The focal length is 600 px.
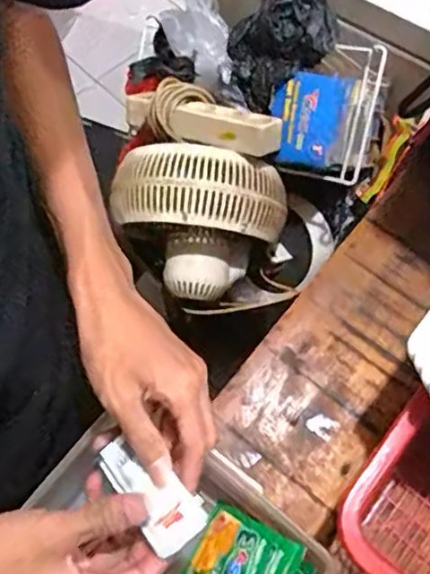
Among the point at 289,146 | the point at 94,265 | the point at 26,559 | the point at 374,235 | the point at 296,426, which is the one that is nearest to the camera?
the point at 26,559

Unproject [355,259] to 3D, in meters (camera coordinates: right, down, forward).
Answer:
(0.141, -0.028, 0.598)

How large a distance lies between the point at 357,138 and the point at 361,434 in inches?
15.75

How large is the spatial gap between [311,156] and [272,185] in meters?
0.064

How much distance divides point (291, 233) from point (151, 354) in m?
0.567

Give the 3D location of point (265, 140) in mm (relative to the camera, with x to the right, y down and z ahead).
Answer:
(64, -185, 742)

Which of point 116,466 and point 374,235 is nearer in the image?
point 116,466

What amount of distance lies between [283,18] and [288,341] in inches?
18.06

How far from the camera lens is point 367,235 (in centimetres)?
60.6

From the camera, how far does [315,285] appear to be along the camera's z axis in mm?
578

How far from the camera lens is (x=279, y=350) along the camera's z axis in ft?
1.832

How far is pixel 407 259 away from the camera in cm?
59.4

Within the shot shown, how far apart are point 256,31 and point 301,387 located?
18.73 inches

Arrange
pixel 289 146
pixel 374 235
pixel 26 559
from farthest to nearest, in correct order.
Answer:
pixel 289 146 > pixel 374 235 > pixel 26 559

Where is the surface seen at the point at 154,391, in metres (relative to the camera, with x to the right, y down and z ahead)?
(-0.037, 0.064, 0.374)

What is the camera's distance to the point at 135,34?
221.3 centimetres

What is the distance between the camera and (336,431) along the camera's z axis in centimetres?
52.9

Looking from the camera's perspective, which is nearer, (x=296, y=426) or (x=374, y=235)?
(x=296, y=426)

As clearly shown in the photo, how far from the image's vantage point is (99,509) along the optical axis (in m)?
0.361

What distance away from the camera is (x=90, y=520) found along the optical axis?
35.6 centimetres

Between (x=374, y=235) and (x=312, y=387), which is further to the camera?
(x=374, y=235)

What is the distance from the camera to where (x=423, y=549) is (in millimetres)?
490

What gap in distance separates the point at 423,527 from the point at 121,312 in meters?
0.314
